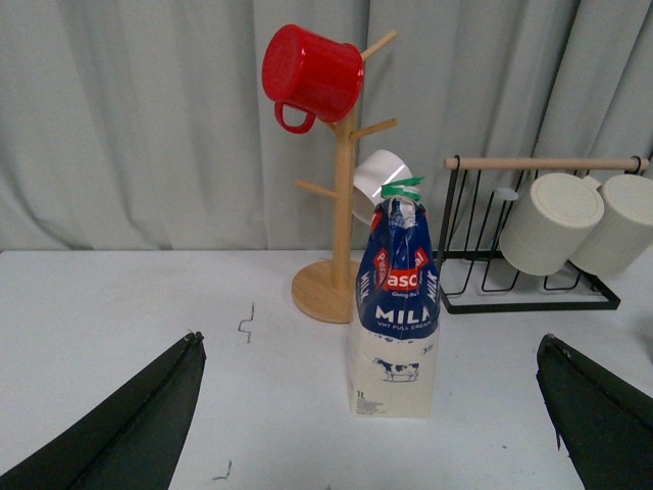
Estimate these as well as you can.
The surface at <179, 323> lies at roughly 481 millimeters from the camera.
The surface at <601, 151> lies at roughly 540 millimeters from the camera.
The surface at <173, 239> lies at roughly 599 millimeters from the camera.
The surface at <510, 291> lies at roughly 537 millimeters from the camera.
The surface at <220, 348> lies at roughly 448 millimeters from the camera.
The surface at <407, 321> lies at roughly 304 millimeters from the camera.
